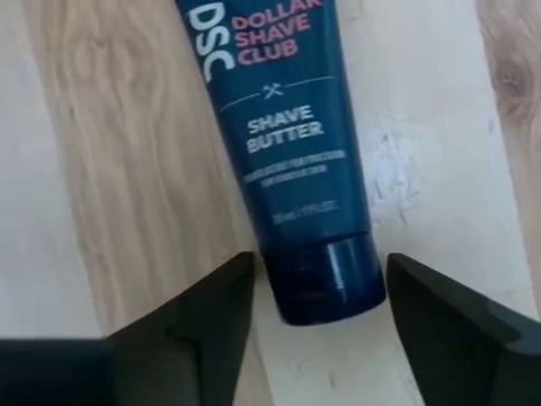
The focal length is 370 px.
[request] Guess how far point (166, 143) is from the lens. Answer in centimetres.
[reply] Approx. 12cm
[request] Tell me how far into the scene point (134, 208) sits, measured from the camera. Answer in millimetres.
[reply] Approx. 116mm
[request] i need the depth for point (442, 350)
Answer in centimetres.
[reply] Approx. 7cm
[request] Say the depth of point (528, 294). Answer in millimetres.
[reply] Approx. 116mm
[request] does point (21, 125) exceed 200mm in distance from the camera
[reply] No
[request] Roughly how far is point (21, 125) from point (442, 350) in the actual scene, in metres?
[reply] Approx. 0.13m
